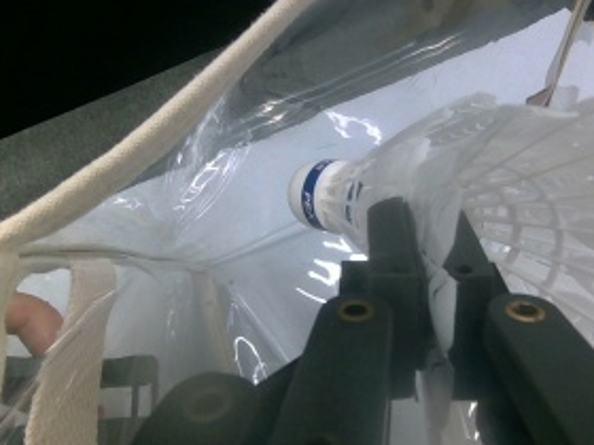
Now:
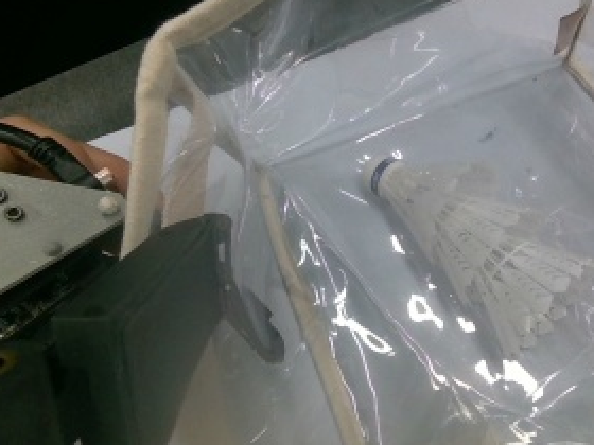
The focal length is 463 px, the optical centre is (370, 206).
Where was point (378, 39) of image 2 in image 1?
[334, 116]
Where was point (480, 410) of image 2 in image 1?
out of view
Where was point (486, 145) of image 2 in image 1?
hidden
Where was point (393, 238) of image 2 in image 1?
hidden
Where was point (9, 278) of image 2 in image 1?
out of view
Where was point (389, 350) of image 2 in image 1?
out of view
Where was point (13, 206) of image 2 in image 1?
moved
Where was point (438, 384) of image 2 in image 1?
out of view
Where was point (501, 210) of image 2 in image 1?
hidden
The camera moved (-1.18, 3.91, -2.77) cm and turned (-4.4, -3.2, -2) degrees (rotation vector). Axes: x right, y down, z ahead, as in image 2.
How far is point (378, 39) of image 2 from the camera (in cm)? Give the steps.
Same point in image 1: (334, 116)
Lens distortion: small
Without the rotation = (334, 116) rotated by (4.4, 3.2, 2) degrees = (363, 78)
Shift in y = 78 - 39 = 39 px
Pixels from centre = 78 - 206 = -128 px
Depth = (focal length · move down - pixels from centre · move ahead) / shift = (463 · 3.91 - (-128) · (-2.77)) / 39 = (1810.33 - 354.56) / 39 = 1455.77 / 39 = 37.3 cm
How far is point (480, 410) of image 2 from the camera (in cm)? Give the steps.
Same point in image 1: out of view, so can't triangulate
Depth by eye ≈ 23.3 cm
